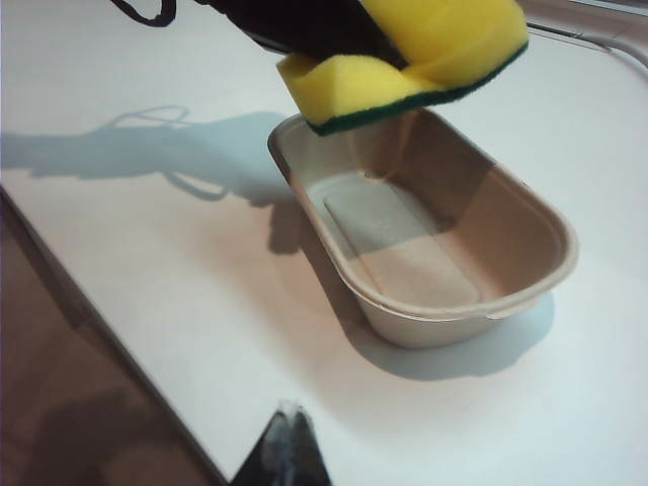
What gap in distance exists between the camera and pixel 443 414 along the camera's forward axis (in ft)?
0.65

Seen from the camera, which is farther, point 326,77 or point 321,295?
point 321,295

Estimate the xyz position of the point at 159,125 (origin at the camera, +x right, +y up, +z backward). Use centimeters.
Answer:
(-14.6, 10.0, -39.7)

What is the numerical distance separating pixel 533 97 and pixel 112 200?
14.23 inches

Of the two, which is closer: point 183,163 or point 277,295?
point 277,295

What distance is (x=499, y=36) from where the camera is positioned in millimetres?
201

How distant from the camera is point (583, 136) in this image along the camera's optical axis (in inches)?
14.35

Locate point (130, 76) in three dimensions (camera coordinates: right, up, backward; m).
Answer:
(-0.206, 0.170, -0.477)

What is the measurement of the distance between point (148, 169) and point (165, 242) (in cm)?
8.9

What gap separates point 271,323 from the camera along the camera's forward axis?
23.6 centimetres

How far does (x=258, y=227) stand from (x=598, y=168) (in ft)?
0.80

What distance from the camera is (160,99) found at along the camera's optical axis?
43.4 centimetres

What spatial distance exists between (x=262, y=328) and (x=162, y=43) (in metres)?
0.45

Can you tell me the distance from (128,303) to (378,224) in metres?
0.15

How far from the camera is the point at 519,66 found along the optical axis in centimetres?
46.8

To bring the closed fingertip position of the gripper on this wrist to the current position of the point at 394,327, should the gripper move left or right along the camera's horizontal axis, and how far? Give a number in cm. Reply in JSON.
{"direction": "right", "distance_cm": 3.7}

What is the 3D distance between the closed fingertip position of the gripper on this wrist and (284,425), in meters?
0.11

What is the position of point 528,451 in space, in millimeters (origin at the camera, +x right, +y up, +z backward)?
(79, -84, -185)

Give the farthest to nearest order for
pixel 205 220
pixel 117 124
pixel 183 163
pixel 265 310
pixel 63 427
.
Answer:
pixel 117 124
pixel 183 163
pixel 205 220
pixel 265 310
pixel 63 427

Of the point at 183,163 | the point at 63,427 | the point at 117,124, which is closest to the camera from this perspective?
the point at 63,427

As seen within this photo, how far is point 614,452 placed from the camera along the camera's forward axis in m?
0.18

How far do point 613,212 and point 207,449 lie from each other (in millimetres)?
273

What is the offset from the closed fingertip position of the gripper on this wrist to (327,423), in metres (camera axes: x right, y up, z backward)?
(0.008, -0.040, -0.100)

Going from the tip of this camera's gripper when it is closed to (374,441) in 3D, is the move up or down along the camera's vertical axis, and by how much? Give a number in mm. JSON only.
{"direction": "down", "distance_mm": 45}

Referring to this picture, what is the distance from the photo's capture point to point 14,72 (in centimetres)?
49.4

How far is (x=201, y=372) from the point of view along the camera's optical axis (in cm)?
21.6

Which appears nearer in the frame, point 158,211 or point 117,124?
point 158,211
